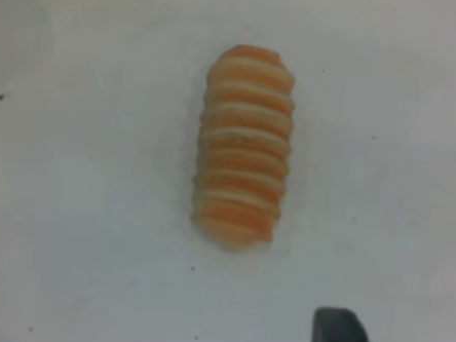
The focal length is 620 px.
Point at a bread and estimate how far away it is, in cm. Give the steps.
Position in the image: (242, 146)
Edge pixels: (198, 142), (288, 152)
Size in the image = √((288 − 198)² + (152 − 142)²) = 91 px
Physical size ≈ 6.1 cm
Depth = focal length × physical size / size in the image = 620 × 6.1 / 91 = 41.6 cm
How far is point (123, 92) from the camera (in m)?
0.464
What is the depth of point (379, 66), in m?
0.479
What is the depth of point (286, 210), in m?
0.435
